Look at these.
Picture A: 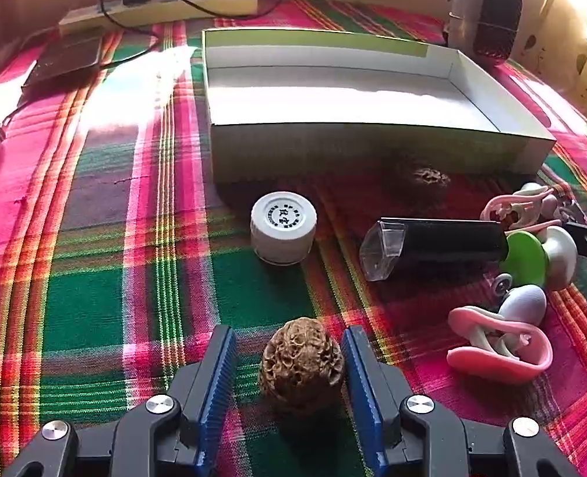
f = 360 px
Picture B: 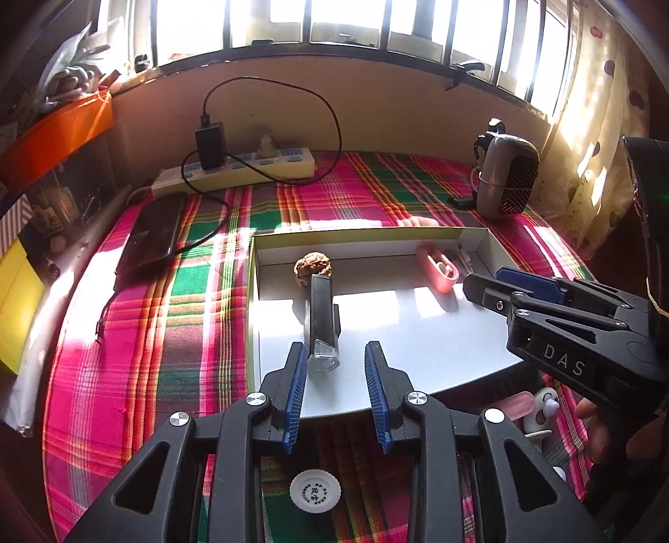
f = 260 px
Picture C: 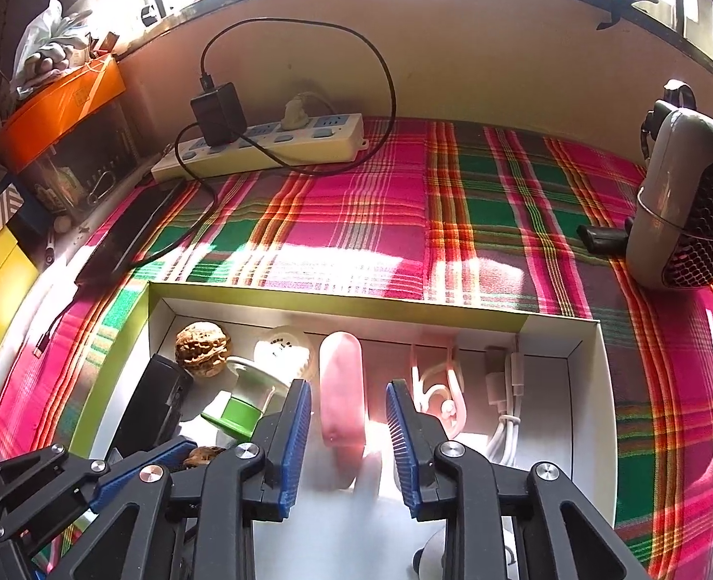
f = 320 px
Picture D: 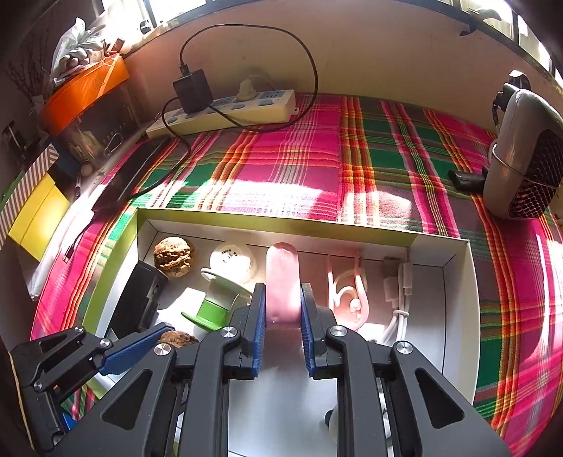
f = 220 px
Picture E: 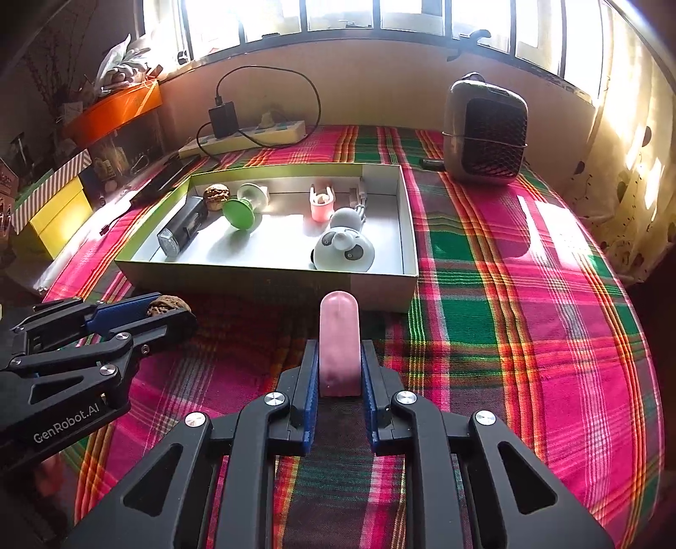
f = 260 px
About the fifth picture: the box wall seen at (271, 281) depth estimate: 153 mm
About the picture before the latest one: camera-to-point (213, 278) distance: 113 mm
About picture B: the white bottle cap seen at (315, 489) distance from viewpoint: 103 mm
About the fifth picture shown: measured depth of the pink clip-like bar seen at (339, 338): 110 mm
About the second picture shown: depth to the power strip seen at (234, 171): 326 mm
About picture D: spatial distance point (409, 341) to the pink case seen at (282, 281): 86 mm
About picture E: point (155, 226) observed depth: 215 mm
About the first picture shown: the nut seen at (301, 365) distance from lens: 101 mm
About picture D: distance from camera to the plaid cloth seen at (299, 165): 204 mm
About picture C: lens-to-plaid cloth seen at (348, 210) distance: 238 mm
